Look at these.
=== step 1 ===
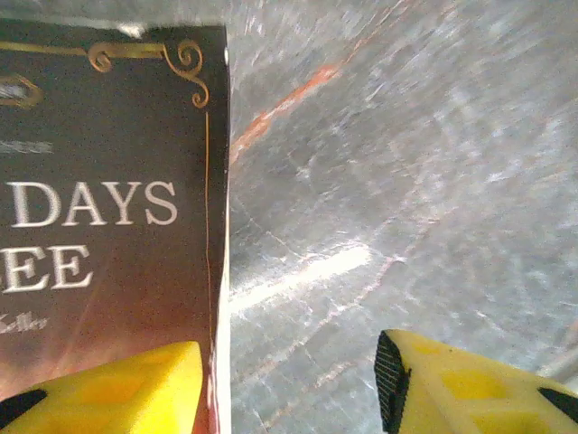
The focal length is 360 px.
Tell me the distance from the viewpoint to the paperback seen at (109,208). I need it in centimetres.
About 10.6 cm.

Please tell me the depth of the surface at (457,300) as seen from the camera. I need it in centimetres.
About 17.7 cm.

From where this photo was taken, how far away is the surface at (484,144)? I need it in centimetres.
About 16.6 cm.

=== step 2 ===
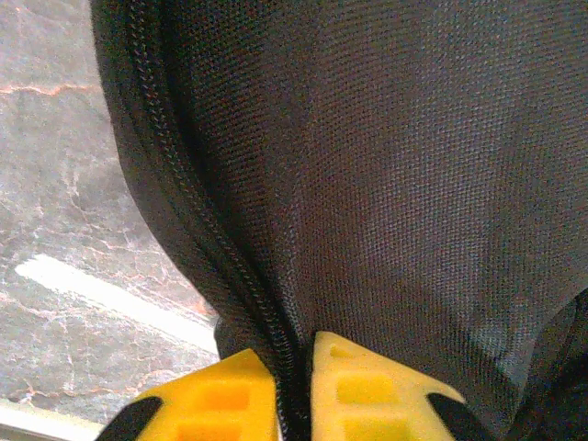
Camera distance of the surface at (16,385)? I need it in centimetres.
About 18.7 cm.

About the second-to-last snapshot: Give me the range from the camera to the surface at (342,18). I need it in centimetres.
About 13.4 cm.

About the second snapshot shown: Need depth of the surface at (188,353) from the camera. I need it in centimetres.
About 21.7 cm.

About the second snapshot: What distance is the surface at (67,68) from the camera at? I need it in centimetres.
About 16.5 cm.

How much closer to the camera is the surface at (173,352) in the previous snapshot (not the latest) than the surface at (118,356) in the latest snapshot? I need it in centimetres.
12.3 cm.

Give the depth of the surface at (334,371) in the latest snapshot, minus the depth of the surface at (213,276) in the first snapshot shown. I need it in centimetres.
-5.0 cm.

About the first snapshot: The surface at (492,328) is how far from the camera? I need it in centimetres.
About 18.9 cm.

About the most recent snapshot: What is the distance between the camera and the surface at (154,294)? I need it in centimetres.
About 20.3 cm.

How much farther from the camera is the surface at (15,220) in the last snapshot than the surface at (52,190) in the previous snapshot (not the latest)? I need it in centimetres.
7.0 cm.

